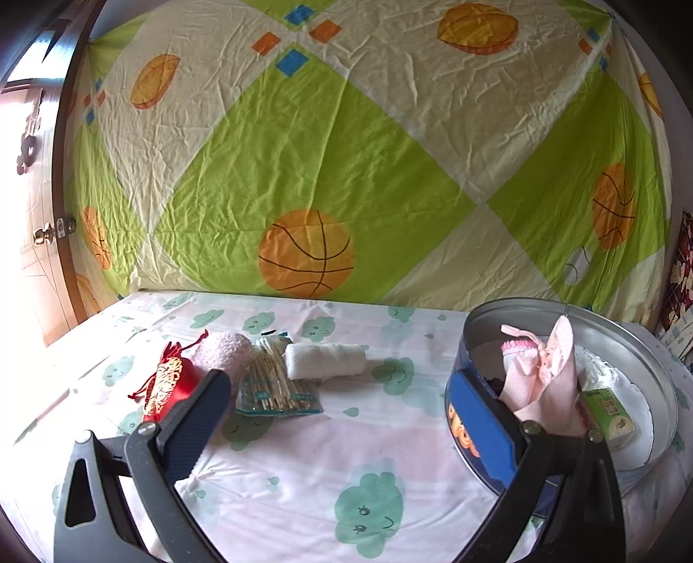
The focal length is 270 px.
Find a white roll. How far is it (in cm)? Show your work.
Location: (306, 360)
Edge pixels: (325, 344), (325, 378)
Apparent size = 378 - 344 = 34 px
Physical size ≈ 3.3 cm
Depth = focal length · physical size / apparent size = 270 · 3.3 / 34 = 26.2 cm
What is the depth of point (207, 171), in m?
0.342
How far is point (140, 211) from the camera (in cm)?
38.9
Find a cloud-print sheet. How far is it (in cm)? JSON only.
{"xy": [369, 477], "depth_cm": 15.5}
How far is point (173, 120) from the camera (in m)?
0.310
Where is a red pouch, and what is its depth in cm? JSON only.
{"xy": [174, 380], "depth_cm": 18.4}
